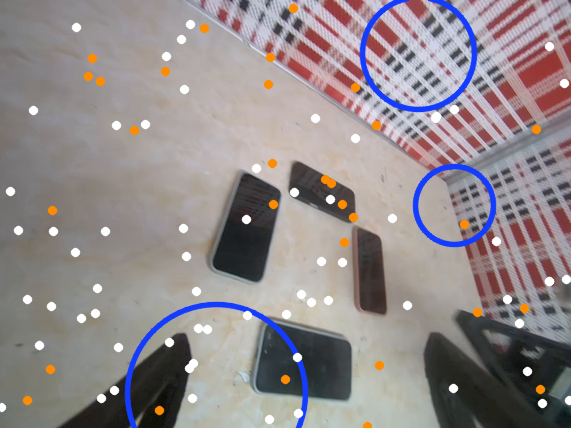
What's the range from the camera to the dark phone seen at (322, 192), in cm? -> 44.3 cm
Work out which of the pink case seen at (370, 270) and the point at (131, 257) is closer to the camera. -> the point at (131, 257)
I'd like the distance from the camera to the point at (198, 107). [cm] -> 38.4 cm
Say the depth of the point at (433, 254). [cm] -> 58.1 cm
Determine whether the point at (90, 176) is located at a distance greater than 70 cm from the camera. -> nope
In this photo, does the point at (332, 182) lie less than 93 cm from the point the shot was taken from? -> yep
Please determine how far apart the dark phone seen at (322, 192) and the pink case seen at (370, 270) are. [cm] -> 16.2 cm
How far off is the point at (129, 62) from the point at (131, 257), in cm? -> 25.8 cm
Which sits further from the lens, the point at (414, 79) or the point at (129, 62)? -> the point at (414, 79)
